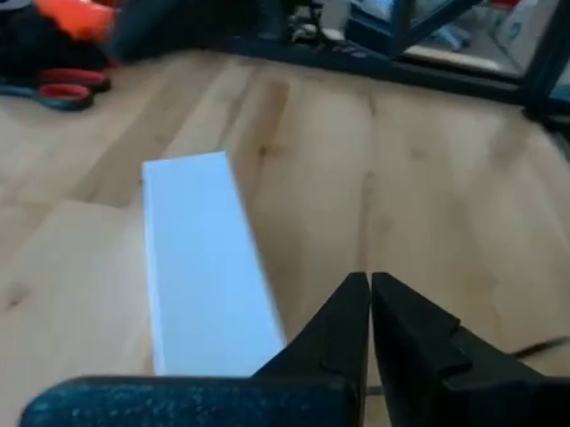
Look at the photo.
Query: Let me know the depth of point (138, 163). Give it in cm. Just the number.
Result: 35.8
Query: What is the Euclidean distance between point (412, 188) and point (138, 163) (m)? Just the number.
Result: 0.237
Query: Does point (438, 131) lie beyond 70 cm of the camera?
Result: No
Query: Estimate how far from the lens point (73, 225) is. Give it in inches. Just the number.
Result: 11.6
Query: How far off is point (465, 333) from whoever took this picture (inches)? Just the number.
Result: 2.7
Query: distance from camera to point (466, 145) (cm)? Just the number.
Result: 44.3
